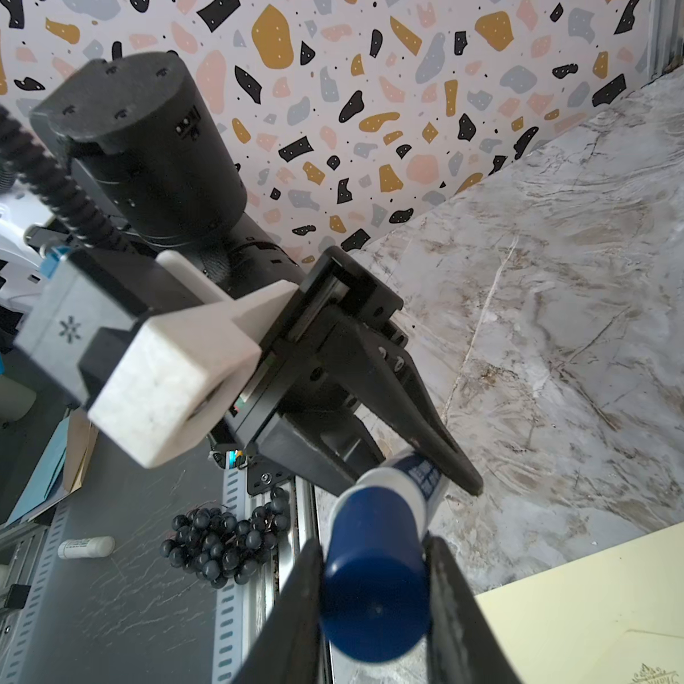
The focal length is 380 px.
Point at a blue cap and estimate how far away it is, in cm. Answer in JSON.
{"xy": [377, 573], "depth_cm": 7.8}
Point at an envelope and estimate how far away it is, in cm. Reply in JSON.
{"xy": [677, 602], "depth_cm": 28.9}
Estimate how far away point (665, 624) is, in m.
0.286
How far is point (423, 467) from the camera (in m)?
0.145
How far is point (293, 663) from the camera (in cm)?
6.0
